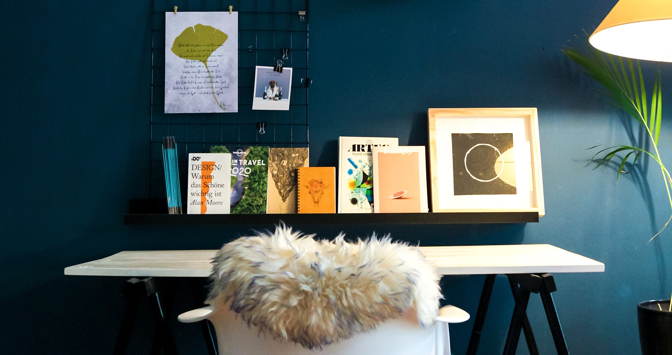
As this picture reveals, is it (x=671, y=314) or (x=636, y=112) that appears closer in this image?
(x=671, y=314)

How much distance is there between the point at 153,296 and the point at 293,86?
1046mm

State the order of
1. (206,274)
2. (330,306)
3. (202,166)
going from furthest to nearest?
1. (202,166)
2. (206,274)
3. (330,306)

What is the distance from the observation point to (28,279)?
1.89 meters

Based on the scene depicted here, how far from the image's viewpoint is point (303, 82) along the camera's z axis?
6.37 feet

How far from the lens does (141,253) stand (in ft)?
5.82

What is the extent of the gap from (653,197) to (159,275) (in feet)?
6.88

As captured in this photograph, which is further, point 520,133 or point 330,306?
point 520,133

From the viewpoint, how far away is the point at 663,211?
76.2 inches

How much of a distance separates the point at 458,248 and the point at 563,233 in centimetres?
53

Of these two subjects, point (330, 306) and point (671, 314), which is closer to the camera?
point (330, 306)

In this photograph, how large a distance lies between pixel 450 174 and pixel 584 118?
26.8 inches

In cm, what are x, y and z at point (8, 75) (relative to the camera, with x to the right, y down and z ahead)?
(-146, -46, 192)

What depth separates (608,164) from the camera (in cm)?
195

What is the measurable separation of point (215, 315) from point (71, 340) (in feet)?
4.68

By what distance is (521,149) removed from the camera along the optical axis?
1.90 metres

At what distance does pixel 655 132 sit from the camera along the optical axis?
190 centimetres

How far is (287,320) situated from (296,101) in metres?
1.34

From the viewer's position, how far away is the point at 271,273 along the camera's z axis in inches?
28.9

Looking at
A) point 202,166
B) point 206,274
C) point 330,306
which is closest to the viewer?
point 330,306

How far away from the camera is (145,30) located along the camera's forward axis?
1941 mm

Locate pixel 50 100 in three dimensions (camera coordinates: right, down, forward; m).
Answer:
(-1.28, -0.34, 1.92)

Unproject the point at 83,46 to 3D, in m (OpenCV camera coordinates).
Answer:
(-1.14, -0.59, 1.93)
